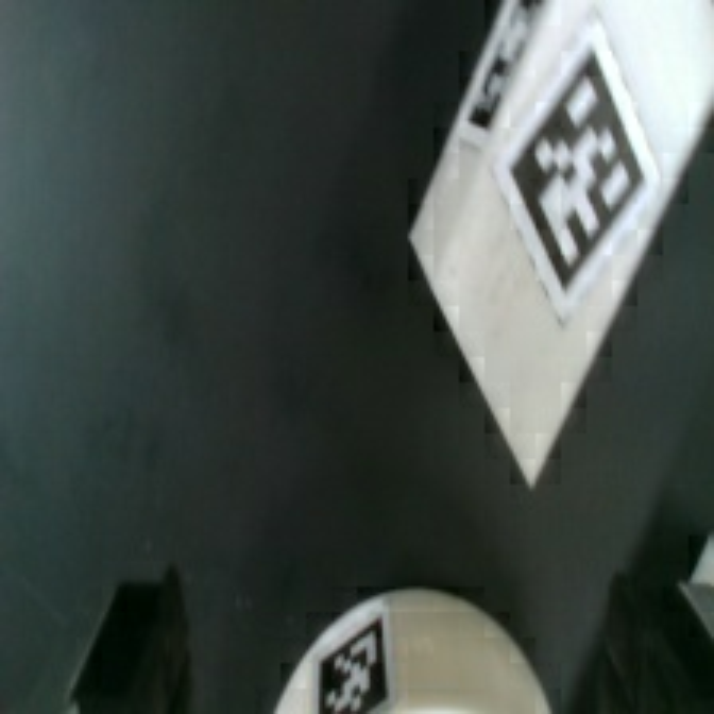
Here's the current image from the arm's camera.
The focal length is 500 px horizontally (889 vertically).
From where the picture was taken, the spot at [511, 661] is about 0.151 m away.
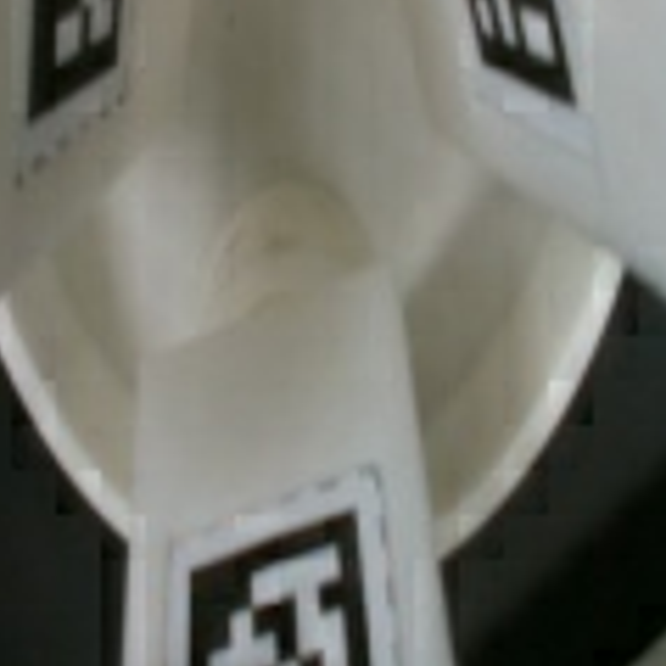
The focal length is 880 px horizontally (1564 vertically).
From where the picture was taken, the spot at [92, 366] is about 0.152 m away.
